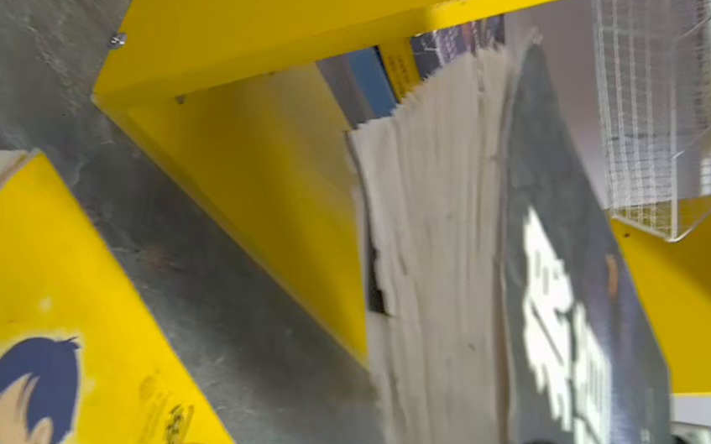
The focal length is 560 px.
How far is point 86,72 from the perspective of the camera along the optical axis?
0.276 m

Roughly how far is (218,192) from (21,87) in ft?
0.432

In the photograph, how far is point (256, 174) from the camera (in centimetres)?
39.7

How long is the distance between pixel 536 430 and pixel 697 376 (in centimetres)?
56.8

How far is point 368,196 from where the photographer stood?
109 millimetres

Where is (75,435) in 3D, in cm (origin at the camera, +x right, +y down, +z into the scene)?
(-9.3, 6.5, 19.7)

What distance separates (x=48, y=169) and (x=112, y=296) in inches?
2.02

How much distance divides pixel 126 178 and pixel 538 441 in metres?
0.253

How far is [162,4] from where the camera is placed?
29.9 centimetres

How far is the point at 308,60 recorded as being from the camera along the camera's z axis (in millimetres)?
248

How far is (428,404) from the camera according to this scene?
0.096 metres

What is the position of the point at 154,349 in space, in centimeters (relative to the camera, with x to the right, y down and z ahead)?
(-8.0, 4.6, 23.2)

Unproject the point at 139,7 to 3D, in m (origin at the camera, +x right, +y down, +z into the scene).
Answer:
(-0.121, -0.114, 0.307)

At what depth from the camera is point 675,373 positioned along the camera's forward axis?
0.581 meters

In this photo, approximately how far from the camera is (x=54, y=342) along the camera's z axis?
18.4 cm

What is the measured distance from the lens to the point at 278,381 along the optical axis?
42.4cm

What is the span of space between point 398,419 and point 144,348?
6.24 inches
